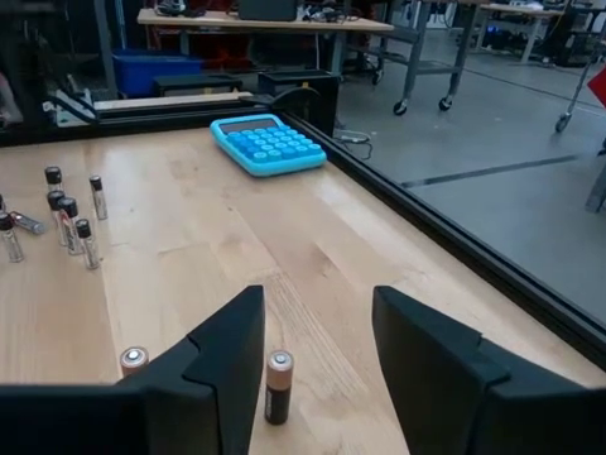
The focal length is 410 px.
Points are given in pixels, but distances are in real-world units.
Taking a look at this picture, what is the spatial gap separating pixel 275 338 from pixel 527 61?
267.62 inches

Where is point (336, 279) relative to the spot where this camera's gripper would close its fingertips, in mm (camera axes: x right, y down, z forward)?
(23, 25, 235)

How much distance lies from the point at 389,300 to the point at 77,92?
0.682m

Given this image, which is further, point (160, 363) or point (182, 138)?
point (182, 138)

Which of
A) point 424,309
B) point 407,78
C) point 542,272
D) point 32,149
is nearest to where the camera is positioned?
point 424,309

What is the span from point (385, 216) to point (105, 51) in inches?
98.46

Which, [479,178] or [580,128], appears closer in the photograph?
[479,178]

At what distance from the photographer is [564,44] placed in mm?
5480

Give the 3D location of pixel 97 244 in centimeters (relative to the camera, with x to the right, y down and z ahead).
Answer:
(-18.5, 1.5, 35.8)

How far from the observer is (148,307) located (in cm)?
29.8

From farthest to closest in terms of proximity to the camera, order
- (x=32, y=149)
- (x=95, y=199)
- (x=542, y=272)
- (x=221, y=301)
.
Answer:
(x=542, y=272) → (x=32, y=149) → (x=95, y=199) → (x=221, y=301)

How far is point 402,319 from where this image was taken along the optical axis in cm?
8.6

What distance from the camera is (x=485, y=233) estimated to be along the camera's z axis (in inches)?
80.65

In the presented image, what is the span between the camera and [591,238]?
2082 mm

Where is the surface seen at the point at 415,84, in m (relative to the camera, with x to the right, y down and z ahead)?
(1.230, -1.568, 4.547)

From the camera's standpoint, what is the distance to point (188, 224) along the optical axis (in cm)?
39.8

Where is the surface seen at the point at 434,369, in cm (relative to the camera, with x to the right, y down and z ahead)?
(2.3, 2.5, 7.3)

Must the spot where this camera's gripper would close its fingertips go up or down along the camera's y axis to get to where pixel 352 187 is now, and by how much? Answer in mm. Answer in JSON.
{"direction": "up", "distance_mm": 66}

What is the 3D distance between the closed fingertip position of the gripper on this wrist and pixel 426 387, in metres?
0.039

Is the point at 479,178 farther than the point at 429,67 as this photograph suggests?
No

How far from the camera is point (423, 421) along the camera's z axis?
3.10 inches

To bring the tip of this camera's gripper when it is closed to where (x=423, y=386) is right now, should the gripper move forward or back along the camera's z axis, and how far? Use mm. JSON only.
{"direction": "back", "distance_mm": 32}

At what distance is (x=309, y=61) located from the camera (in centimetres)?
322.2

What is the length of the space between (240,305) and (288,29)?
9.607 ft

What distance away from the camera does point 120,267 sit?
1.094ft

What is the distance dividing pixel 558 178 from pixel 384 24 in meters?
1.656

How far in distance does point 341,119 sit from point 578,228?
75.13 inches
